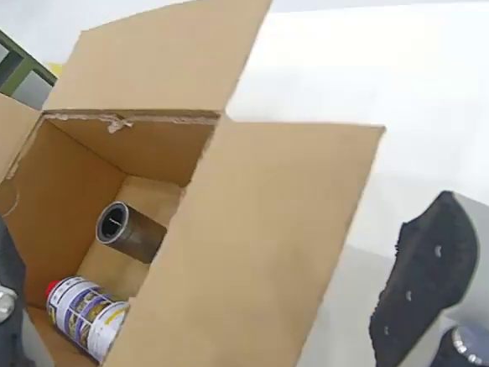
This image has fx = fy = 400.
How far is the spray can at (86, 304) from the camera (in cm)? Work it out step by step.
Real span ≈ 6.1 cm
Edge pixels: (68, 337), (98, 285)
Span in the image = √((98 - 68)² + (337 - 285)²) = 60 px
Depth = focal length · real span / span in the image = 400 · 6.1 / 60 = 40.7 cm
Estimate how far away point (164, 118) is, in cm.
34.3
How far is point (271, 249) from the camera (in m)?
0.204
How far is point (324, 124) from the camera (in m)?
0.217
